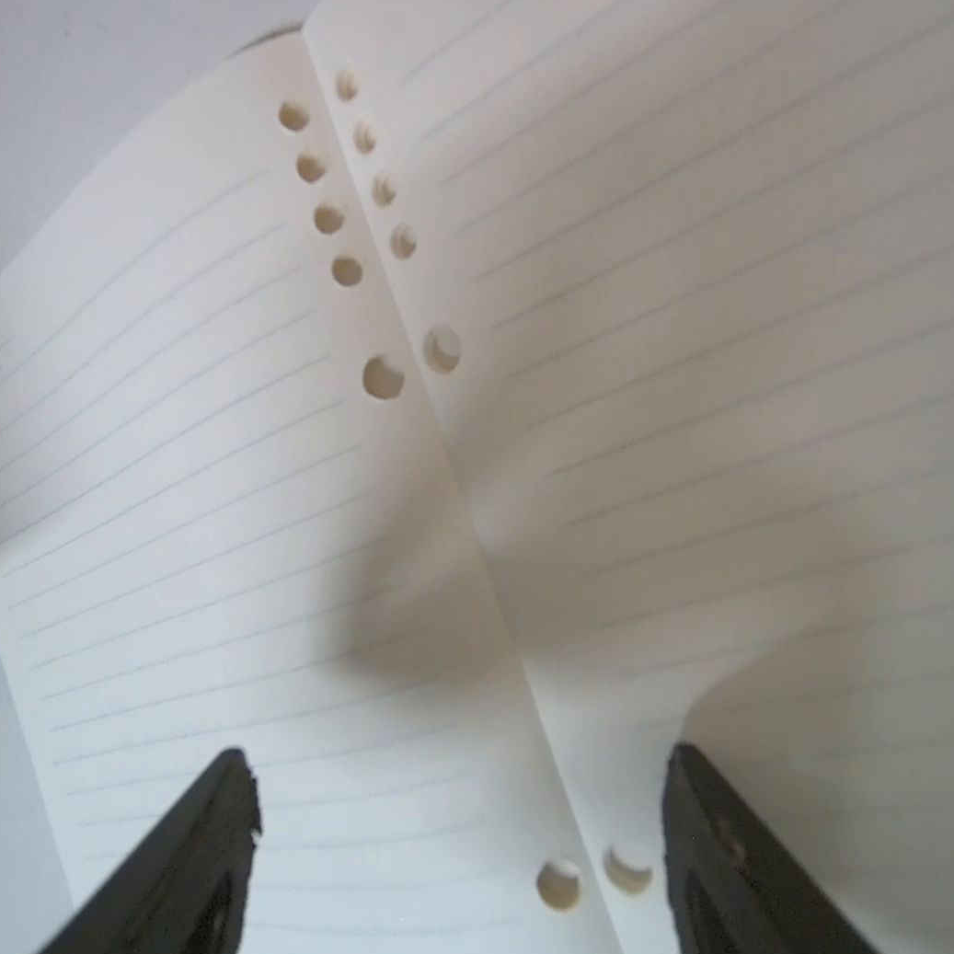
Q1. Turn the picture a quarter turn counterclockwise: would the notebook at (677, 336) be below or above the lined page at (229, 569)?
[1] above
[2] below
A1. 1

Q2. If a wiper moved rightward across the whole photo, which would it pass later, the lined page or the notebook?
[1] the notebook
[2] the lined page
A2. 1

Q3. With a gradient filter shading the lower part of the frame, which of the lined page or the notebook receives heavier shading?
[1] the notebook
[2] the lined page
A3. 2

